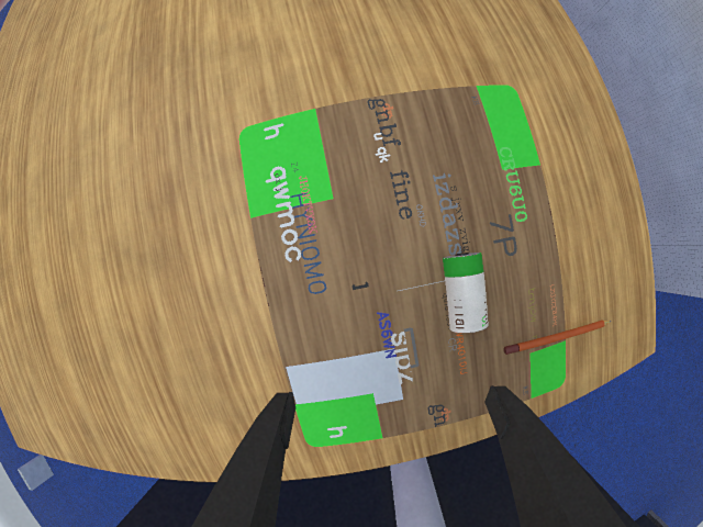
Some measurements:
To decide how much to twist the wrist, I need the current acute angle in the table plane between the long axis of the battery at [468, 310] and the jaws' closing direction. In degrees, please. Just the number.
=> 82
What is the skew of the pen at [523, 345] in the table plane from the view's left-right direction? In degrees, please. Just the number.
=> 8
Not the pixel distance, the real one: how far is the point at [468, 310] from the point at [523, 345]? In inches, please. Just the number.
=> 3.3
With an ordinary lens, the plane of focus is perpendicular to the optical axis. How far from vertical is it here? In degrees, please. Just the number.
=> 87
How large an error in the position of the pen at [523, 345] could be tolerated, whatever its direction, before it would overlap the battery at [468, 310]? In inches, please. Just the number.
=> 1.6
